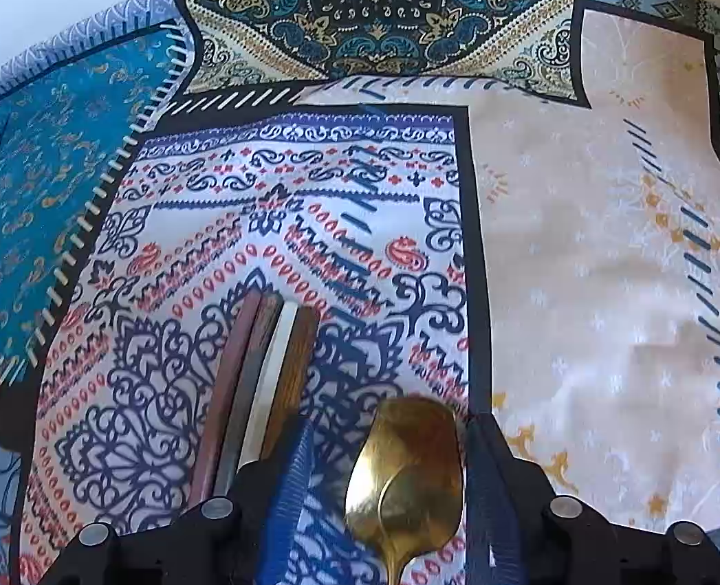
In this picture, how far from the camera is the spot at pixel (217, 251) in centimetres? 15.7
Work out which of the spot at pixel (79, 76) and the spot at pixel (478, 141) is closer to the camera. spot at pixel (478, 141)
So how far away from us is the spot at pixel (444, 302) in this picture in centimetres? 13.9
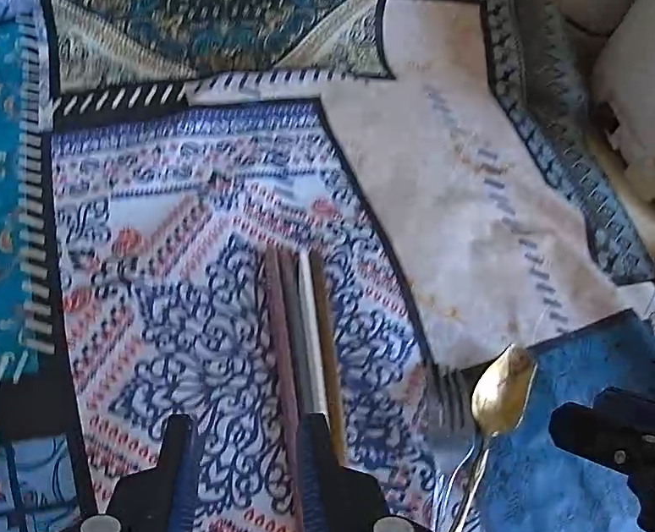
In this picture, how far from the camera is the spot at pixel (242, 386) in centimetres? 22.3
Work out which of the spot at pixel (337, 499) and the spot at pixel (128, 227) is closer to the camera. spot at pixel (337, 499)
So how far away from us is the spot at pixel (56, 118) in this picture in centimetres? 27.0
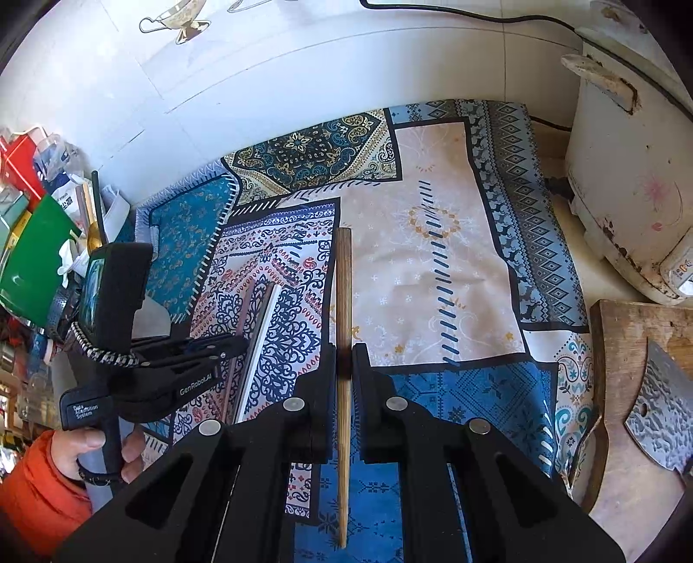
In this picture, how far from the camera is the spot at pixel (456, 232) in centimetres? 23.9
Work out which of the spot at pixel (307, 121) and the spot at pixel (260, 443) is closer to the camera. spot at pixel (260, 443)
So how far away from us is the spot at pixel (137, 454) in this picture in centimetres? 12.3
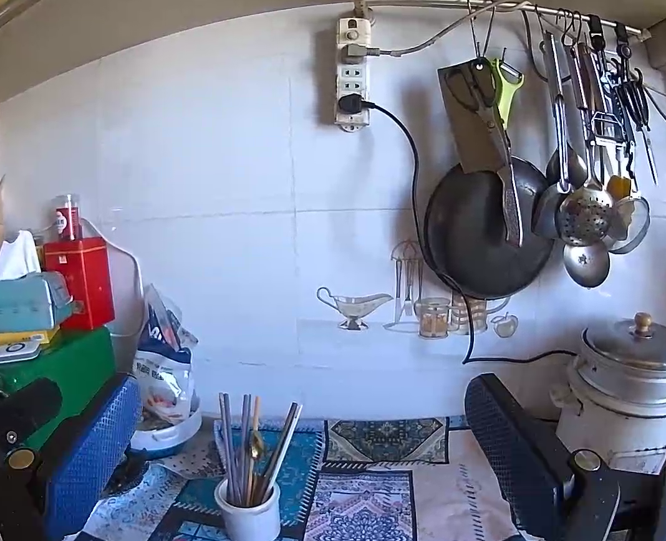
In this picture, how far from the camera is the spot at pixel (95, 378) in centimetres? 64.8
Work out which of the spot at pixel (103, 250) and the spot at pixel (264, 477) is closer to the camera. spot at pixel (264, 477)
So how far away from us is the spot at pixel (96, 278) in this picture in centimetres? 69.2
